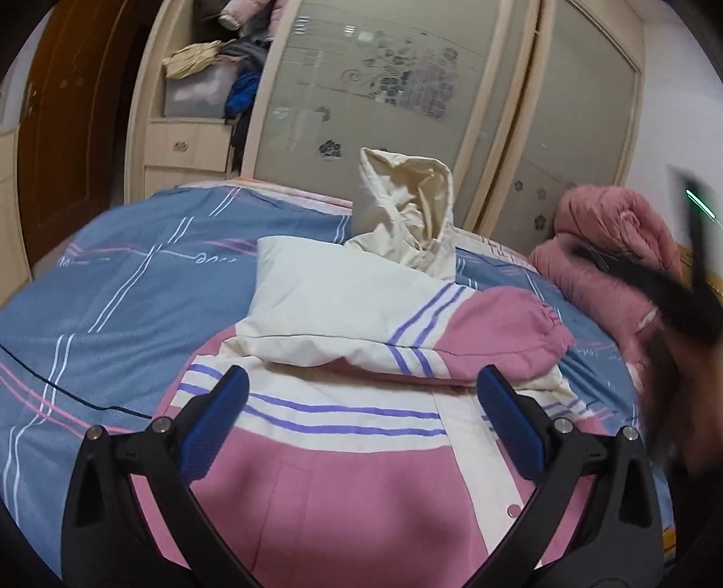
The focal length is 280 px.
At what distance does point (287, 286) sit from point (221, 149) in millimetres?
944

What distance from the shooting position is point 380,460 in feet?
0.65

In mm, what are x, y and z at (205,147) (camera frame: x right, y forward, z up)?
(-626, 882, 562)

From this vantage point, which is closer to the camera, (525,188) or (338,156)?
(338,156)

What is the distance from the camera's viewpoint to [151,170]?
2.893 feet

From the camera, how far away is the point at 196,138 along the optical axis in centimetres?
85.5

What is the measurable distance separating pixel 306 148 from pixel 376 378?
885mm

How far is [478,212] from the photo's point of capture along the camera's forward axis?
1104mm

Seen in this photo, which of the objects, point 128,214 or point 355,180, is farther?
point 355,180

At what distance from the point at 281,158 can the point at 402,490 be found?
102.0 cm

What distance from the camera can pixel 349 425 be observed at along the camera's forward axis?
223 millimetres

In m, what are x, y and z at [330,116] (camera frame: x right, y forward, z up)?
(-0.110, 0.845, 0.603)

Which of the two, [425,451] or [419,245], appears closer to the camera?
[425,451]

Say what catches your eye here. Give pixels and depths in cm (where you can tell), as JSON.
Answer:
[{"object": "rolled pink quilt", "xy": [605, 244]}, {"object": "sleeve", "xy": [487, 335], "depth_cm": 32.8}, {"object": "sliding-door wardrobe", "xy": [383, 100], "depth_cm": 82.6}, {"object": "bed", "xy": [113, 290]}]

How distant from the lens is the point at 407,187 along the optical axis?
601 millimetres

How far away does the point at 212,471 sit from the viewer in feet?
0.44

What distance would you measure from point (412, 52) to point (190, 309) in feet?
3.44

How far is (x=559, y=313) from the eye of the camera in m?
0.63
